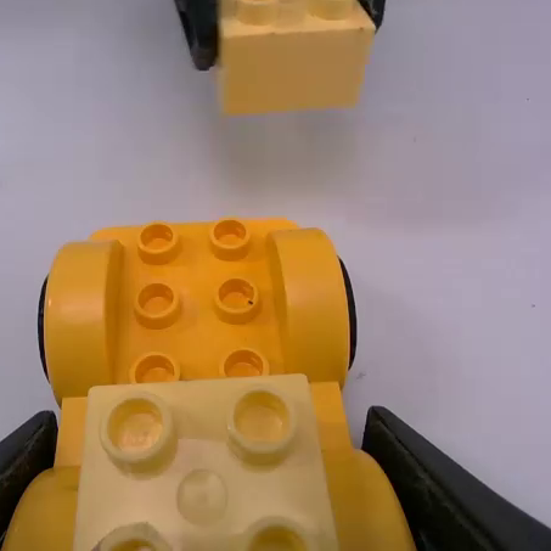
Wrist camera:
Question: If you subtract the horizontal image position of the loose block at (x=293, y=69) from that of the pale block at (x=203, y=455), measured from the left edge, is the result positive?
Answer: no

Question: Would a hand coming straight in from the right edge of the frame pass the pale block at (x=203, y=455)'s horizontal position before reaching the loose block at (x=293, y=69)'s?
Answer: no

